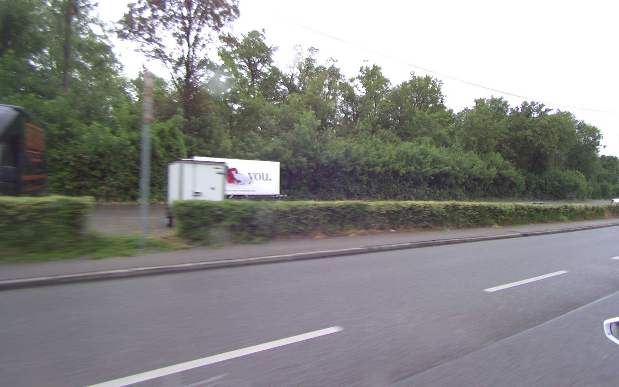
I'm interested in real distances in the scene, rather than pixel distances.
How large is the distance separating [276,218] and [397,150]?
28460mm

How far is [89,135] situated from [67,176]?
2.27 meters

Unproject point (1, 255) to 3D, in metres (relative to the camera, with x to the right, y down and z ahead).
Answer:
(-5.41, 1.00, 5.53)

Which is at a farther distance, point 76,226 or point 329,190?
point 329,190

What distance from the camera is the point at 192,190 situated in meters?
9.49

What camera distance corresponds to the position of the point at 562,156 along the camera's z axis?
67.6 m

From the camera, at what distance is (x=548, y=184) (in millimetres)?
63780

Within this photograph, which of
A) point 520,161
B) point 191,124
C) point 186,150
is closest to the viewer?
point 186,150

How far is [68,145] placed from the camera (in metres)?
15.7

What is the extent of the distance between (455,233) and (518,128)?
5636 cm

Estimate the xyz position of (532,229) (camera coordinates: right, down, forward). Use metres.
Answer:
(8.97, 1.31, 12.89)

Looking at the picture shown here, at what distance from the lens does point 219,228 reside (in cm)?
767

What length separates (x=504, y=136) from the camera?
2234 inches

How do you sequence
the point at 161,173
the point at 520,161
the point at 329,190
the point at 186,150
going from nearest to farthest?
the point at 161,173 → the point at 186,150 → the point at 329,190 → the point at 520,161

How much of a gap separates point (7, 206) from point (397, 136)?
149ft

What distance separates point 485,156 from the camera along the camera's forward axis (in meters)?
48.9

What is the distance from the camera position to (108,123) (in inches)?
765

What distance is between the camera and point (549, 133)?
5621cm

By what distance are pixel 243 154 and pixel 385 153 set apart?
1429cm

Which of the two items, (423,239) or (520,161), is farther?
(520,161)

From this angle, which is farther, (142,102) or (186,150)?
(186,150)

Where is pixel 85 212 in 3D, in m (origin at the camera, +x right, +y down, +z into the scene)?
(-4.52, 0.32, 6.35)

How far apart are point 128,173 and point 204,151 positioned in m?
6.02
